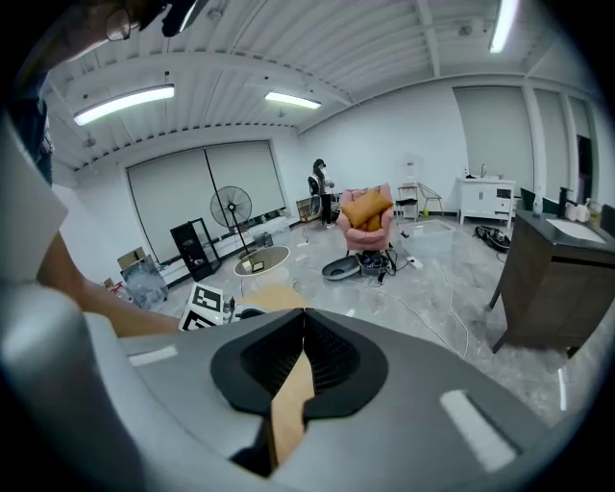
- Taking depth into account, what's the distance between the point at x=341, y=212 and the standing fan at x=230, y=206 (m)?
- roughly 2.14 m
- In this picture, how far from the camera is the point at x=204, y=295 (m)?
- It's roughly 0.23 m from the lens.
